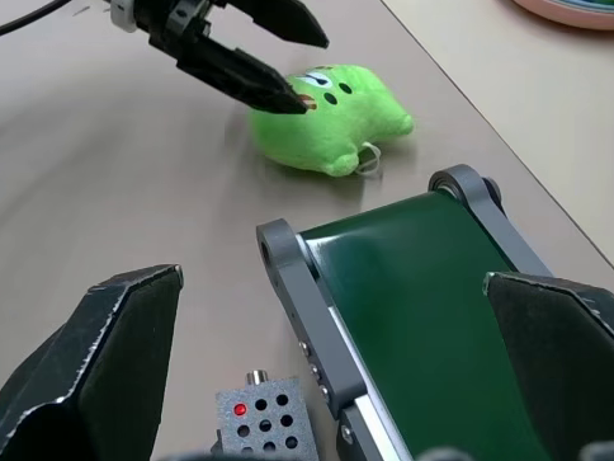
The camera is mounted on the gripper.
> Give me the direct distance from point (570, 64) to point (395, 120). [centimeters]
Estimated: 19.6 cm.
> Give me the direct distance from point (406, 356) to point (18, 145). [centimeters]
Estimated: 32.0 cm.
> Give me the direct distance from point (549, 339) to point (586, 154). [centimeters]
Estimated: 34.2 cm.
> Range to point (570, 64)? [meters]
The depth is 0.431 m.
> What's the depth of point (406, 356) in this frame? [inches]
Estimated at 8.3 in.
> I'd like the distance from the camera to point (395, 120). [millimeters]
Depth: 343 mm.
